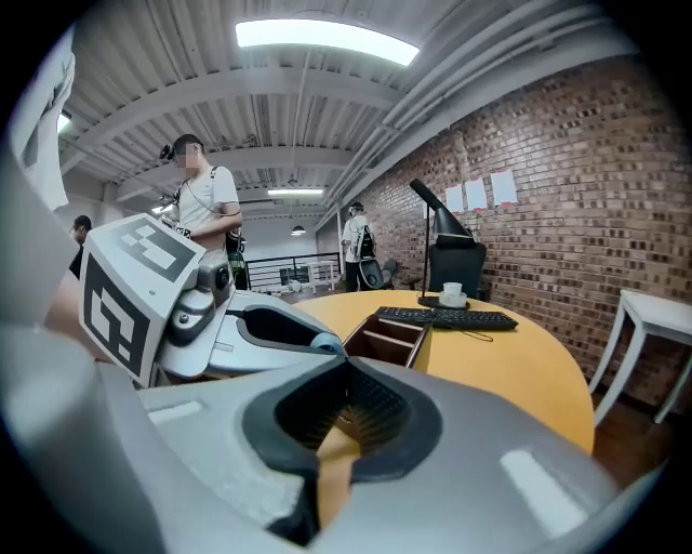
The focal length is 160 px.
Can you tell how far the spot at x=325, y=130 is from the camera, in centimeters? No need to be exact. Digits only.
213
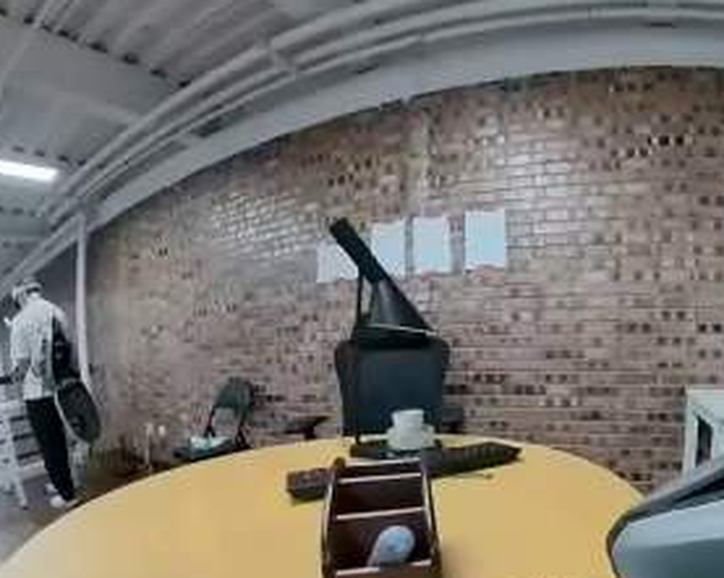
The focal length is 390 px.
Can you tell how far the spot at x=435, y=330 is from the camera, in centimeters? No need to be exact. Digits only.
207
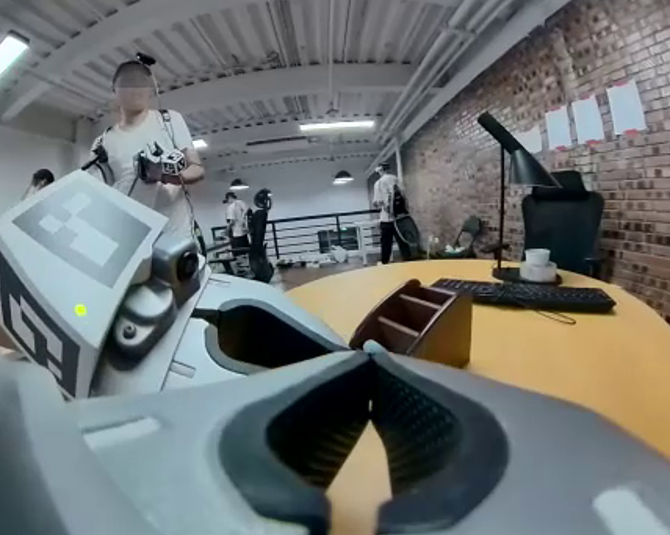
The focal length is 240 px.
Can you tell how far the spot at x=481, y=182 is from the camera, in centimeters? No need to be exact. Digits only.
221
